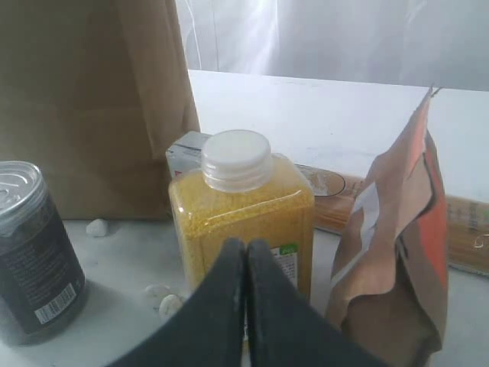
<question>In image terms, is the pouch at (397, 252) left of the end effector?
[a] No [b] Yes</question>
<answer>a</answer>
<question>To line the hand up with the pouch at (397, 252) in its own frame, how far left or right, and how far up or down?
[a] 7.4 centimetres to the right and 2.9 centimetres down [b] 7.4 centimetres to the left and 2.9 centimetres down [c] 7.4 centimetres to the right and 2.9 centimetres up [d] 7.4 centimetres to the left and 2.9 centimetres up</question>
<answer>a</answer>
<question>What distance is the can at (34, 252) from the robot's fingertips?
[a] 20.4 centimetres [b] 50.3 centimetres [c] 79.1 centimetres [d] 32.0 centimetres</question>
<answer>a</answer>
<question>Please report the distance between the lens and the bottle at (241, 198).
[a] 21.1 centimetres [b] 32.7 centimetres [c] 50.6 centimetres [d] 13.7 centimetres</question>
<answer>a</answer>
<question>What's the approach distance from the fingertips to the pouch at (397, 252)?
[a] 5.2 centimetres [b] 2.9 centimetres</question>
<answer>a</answer>
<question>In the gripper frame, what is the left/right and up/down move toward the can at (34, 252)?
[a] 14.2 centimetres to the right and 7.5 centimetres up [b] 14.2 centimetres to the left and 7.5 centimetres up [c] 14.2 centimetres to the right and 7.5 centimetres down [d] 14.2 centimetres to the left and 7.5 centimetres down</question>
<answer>d</answer>
